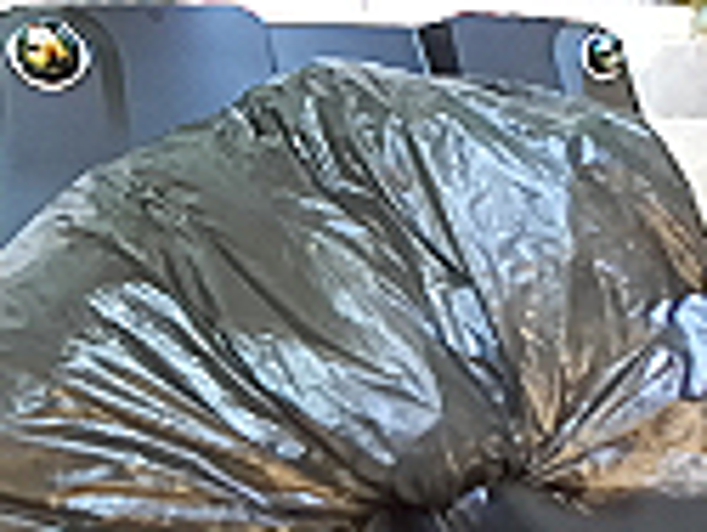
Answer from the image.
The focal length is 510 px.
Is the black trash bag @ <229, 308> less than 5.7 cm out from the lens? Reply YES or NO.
NO
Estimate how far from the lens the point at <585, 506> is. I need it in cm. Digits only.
11.7
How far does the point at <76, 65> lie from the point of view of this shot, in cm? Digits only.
41.6
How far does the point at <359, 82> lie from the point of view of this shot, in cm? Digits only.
17.2
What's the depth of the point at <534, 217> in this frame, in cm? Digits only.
13.8
